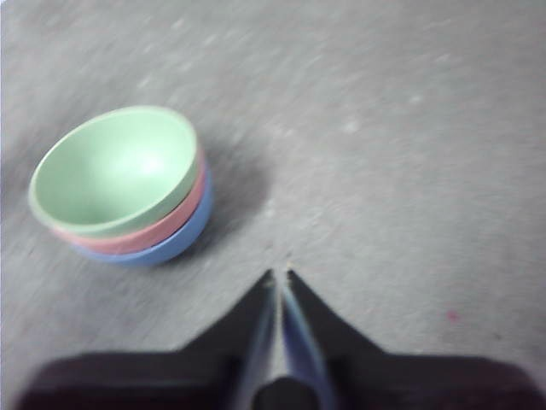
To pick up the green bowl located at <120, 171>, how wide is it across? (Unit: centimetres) 14.8 centimetres.
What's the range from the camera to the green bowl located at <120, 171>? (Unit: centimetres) 41.9 centimetres.
